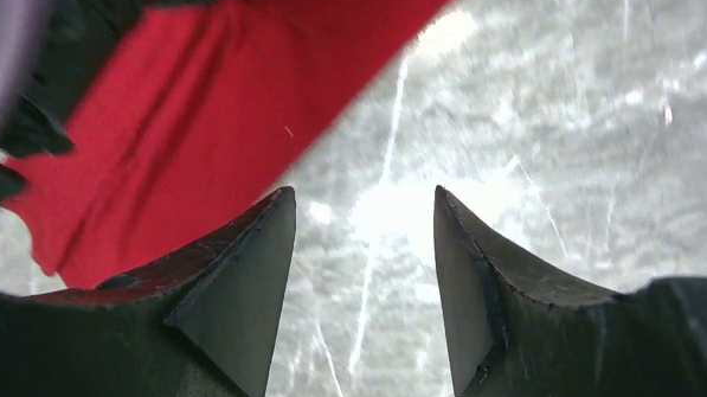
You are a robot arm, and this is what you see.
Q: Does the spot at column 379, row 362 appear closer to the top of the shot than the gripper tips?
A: no
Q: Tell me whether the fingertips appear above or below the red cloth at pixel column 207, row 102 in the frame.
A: below
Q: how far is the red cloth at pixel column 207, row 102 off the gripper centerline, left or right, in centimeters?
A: left 13.3 cm
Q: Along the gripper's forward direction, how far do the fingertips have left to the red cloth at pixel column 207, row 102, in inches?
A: 7.0 in
